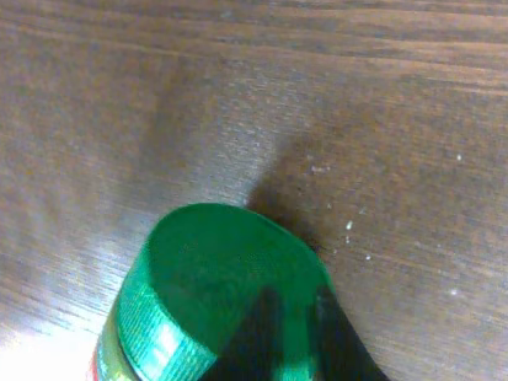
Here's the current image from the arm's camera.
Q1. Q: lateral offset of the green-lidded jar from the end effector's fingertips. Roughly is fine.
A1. Just about 2 cm to the left.

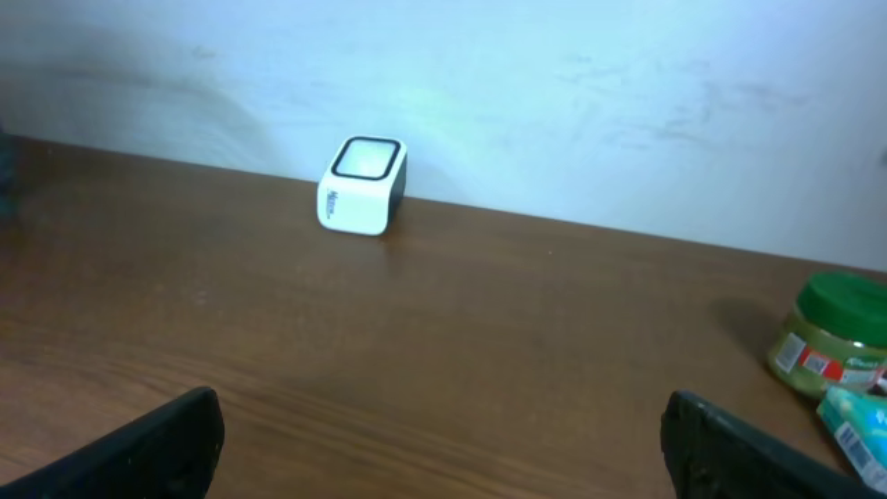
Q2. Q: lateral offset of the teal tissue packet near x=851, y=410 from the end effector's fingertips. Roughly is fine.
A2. Just about 28 cm to the right.

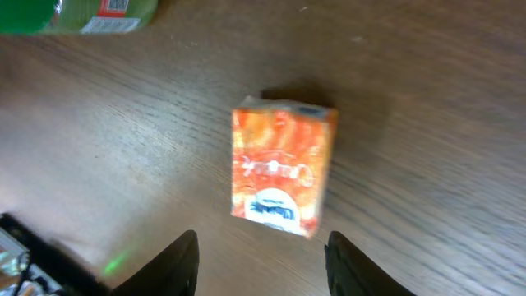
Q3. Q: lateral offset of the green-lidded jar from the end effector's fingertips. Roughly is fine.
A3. Just about 10 cm to the left.

